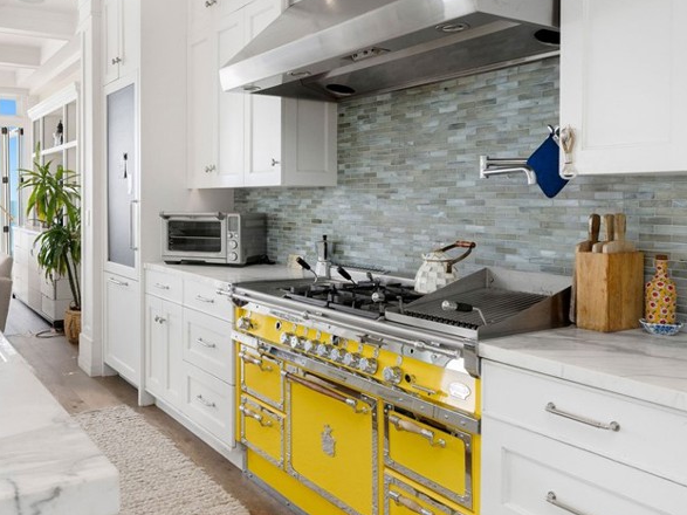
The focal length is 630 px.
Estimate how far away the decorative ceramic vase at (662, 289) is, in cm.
194.0
